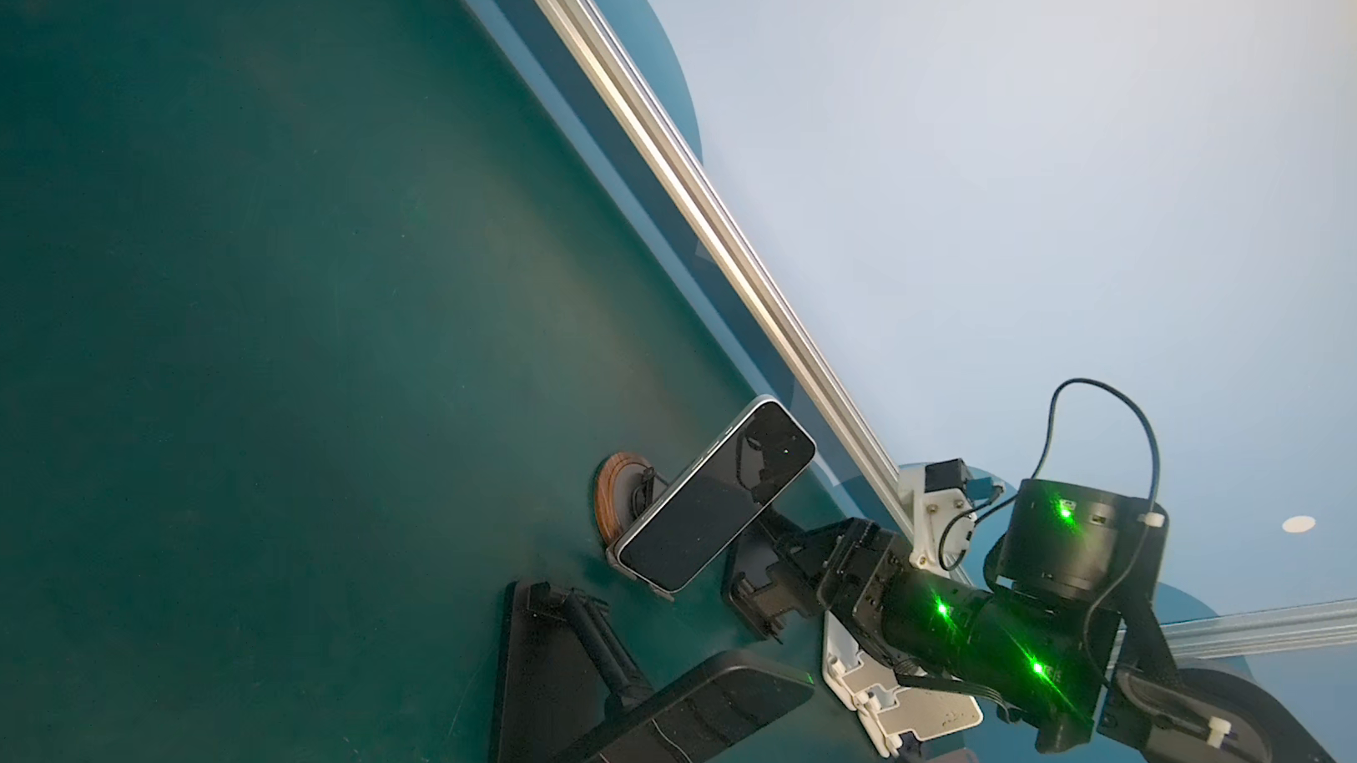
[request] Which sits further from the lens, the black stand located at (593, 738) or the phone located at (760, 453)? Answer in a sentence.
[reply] Comparing the phone located at (760, 453) with the black stand located at (593, 738), the object at greater depth is the phone.
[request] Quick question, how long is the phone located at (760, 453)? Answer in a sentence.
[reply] In real life, the phone located at (760, 453) is about 0.145 meters long.
